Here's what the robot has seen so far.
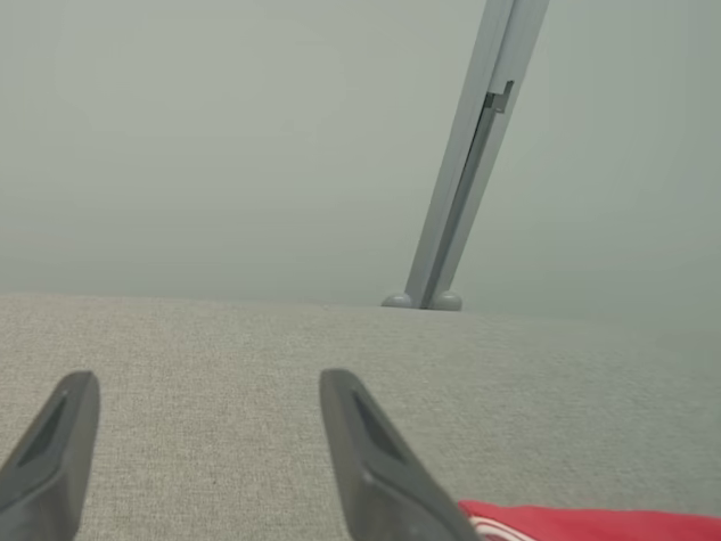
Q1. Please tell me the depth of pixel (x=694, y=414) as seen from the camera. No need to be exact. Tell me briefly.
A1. 37 centimeters or so.

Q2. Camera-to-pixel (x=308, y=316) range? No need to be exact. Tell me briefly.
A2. That's 40 centimeters.

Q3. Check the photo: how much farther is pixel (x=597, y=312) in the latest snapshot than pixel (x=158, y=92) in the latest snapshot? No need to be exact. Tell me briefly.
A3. 29 centimeters, approximately.

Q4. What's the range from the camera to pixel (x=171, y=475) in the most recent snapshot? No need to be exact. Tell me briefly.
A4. I'd estimate 22 centimeters.

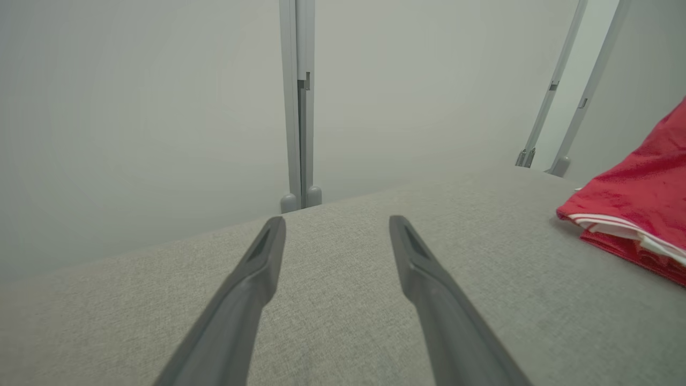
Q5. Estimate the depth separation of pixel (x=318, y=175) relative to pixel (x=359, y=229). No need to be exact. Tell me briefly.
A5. Estimated 37 centimeters.

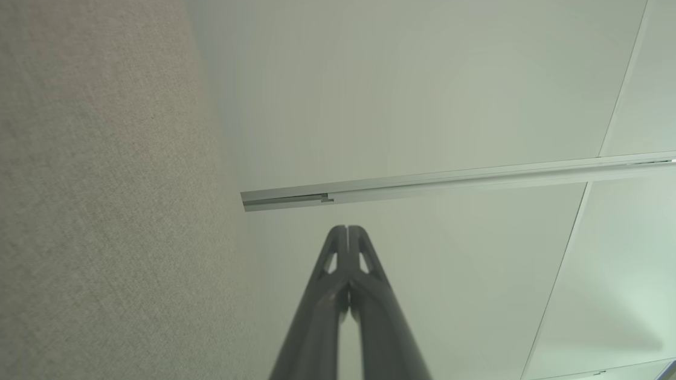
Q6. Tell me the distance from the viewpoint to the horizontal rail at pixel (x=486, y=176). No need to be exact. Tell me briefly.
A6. 63 centimeters from the camera.

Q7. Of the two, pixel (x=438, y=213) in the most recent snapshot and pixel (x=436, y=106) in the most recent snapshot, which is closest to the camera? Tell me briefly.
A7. Pixel (x=436, y=106) in the most recent snapshot sits closer.

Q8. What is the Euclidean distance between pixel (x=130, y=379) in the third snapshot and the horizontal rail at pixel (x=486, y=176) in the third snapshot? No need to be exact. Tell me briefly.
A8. About 66 centimeters apart.

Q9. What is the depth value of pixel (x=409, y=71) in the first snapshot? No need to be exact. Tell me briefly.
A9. Depth: 66 centimeters.

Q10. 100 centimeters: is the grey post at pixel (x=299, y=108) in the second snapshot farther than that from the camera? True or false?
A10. false

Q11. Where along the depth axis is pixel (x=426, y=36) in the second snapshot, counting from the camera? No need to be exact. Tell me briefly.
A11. The camera is 62 centimeters from pixel (x=426, y=36) in the second snapshot.

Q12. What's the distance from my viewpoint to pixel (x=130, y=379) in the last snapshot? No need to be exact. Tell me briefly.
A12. Looks like 18 centimeters.

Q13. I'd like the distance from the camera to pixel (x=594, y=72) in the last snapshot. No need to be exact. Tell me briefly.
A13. It's 56 centimeters away.

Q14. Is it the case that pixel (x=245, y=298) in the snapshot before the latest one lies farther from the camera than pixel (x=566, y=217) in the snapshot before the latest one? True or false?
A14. false

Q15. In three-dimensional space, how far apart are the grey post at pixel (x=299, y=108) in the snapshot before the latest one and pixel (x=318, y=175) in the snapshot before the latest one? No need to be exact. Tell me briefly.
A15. Somewhere around 17 centimeters.

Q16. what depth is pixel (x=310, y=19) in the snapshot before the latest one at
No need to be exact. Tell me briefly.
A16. Estimated at 49 centimeters.

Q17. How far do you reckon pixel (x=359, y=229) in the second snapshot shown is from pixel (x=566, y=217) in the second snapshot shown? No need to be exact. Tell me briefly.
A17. That's roughly 25 centimeters.

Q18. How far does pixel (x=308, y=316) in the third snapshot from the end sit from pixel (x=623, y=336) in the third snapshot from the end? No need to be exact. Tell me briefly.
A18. Roughly 25 centimeters in a straight line.

